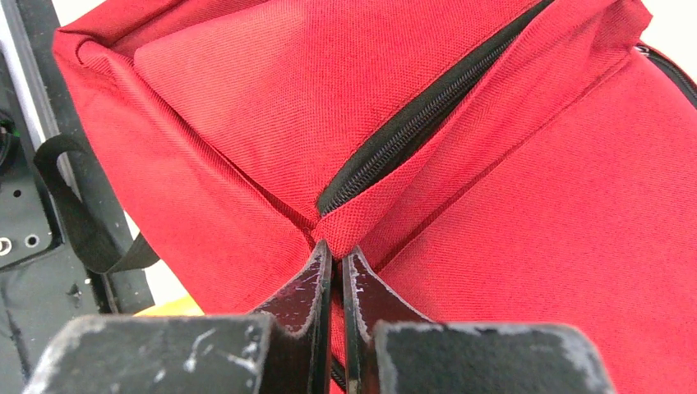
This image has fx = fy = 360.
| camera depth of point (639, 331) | 19 centimetres |
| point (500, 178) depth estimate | 19 centimetres |
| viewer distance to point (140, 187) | 19 centimetres |
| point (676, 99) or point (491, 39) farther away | Point (676, 99) |
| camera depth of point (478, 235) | 19 centimetres |
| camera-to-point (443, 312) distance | 18 centimetres |
